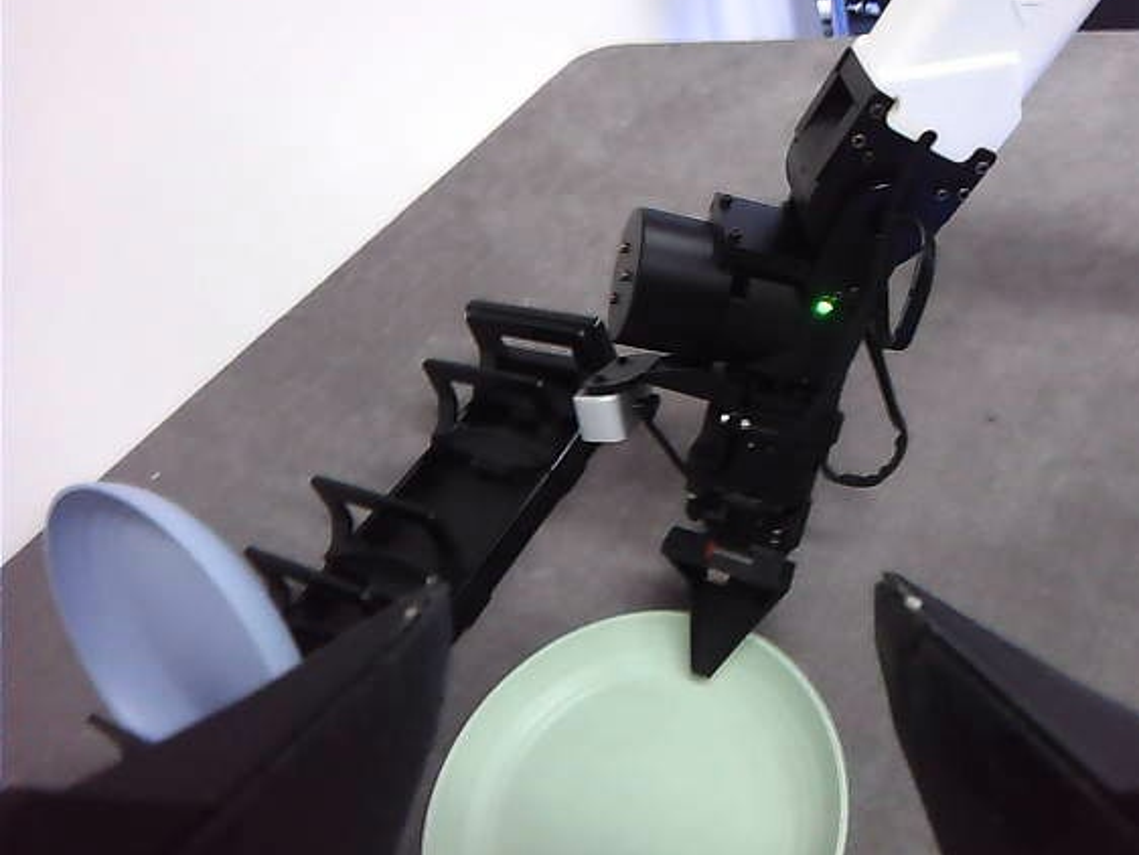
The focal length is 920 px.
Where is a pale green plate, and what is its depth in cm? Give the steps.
Location: (611, 789)
Endpoints: (444, 758), (844, 758)
Apparent span = 844 − 444 = 400 px
Real span ≈ 19.6 cm
Distance = focal length × real span ÷ apparent span = 920 × 19.6 ÷ 400 = 45.1 cm
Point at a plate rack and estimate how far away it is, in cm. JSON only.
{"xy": [497, 462], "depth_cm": 62.5}
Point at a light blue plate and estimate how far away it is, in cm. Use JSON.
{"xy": [153, 614], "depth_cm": 49.7}
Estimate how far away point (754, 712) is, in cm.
45.5
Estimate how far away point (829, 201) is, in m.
0.374
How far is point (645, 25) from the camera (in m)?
1.264
